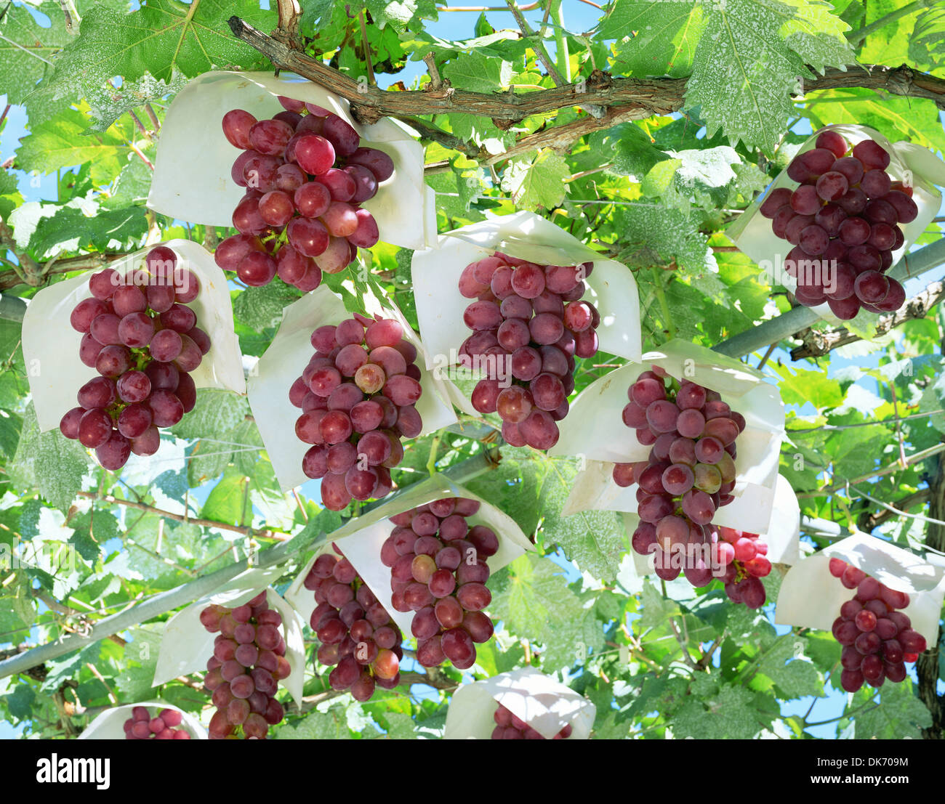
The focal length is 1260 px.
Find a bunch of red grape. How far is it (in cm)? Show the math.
Position in the image: (135, 356)
Edges: (109, 468), (161, 245)
Size in pixels = √((161 − 109)² + (468 − 245)²) = 229 px
Actual size ≈ 18.9 cm
Depth = focal length × actual size / size in pixels = 1260 × 18.9 / 229 = 104.0 cm
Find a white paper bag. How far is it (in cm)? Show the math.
Position in the image: (213, 156)
Edges: (161, 133), (431, 189)
Size in pixels = √((431 − 161)² + (189 − 133)²) = 276 px
Actual size ≈ 22.3 cm
Depth = focal length × actual size / size in pixels = 1260 × 22.3 / 276 = 101.8 cm
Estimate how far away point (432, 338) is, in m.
1.08
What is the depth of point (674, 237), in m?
1.27
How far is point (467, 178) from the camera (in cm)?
124.6
